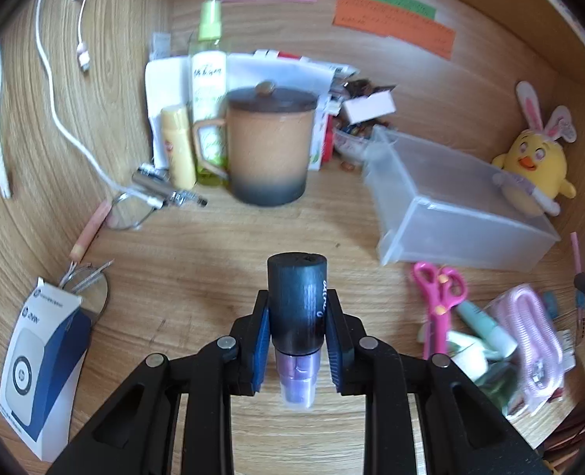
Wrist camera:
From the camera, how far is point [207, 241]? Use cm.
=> I'd say 21.6 centimetres.
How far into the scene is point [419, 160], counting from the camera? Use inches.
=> Roughly 11.5 inches from the viewpoint.
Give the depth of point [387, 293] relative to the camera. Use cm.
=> 19.0 centimetres, roughly.
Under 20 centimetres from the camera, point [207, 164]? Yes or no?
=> no
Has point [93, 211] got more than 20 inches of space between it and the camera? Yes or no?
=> no
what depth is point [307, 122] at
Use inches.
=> The depth is 7.9 inches.
